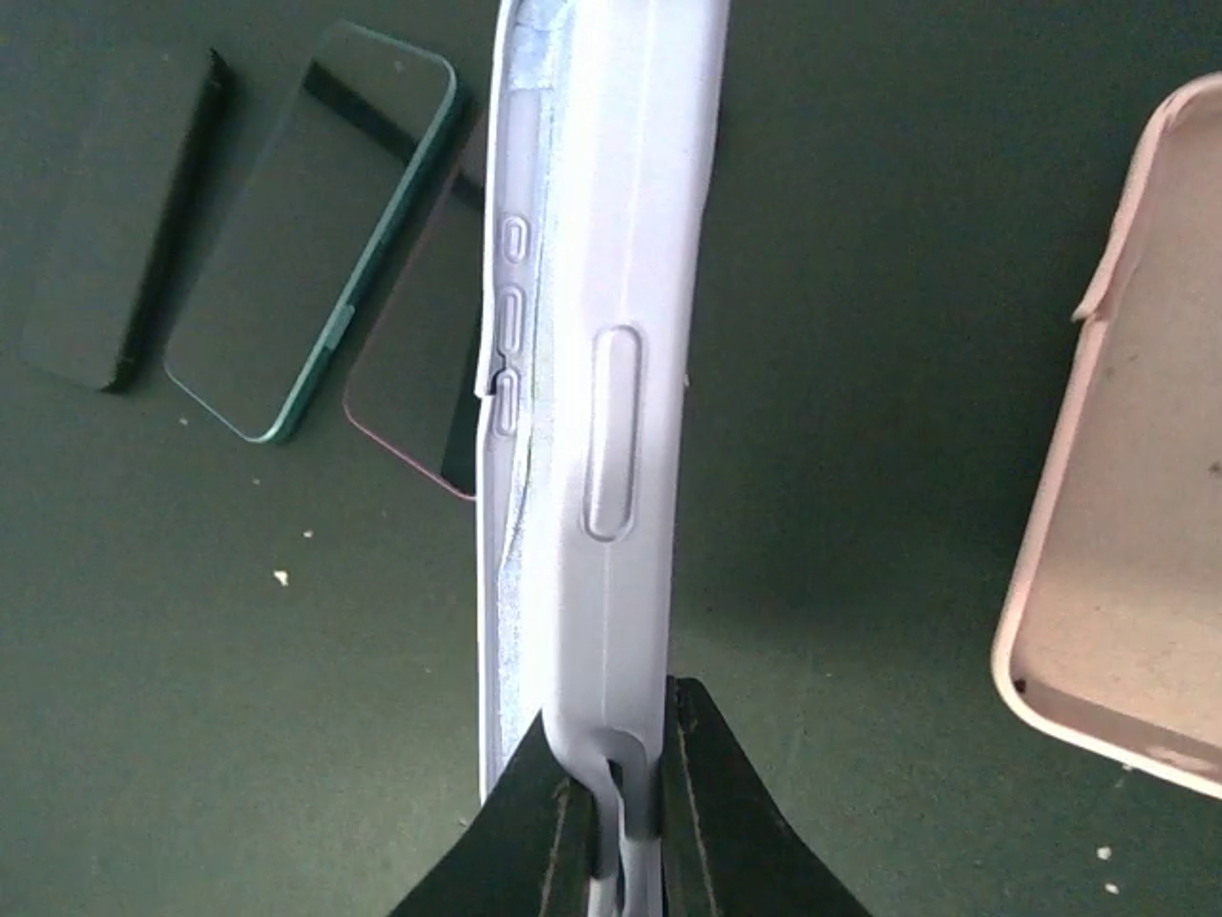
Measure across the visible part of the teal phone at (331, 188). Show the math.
True size: about 14.8 cm
Opposite edges: (210, 411), (409, 45)
Apparent size = sqrt((409 - 210)^2 + (411 - 45)^2) = 417 px
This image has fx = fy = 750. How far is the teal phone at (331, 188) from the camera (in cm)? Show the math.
Distance from the camera = focal length * true size / apparent size = 750 * 14.8 / 417 = 26.6 cm
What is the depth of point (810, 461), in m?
0.20
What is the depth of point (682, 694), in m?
0.08
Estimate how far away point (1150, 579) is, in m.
0.16
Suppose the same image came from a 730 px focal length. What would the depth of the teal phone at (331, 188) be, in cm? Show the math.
Distance from the camera = focal length * true size / apparent size = 730 * 14.8 / 417 = 25.9 cm
